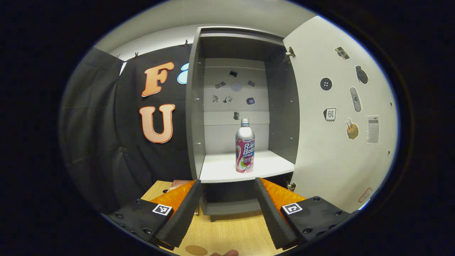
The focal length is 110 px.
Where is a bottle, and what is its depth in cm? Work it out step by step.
Position in the image: (245, 134)
Edges: (235, 145), (254, 145)
Span in the image = 254 - 235 = 19 px
Actual span ≈ 6.1 cm
Depth = focal length · actual span / span in the image = 110 · 6.1 / 19 = 35.3 cm
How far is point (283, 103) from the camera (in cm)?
46.5
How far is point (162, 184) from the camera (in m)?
0.740
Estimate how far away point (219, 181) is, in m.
0.325
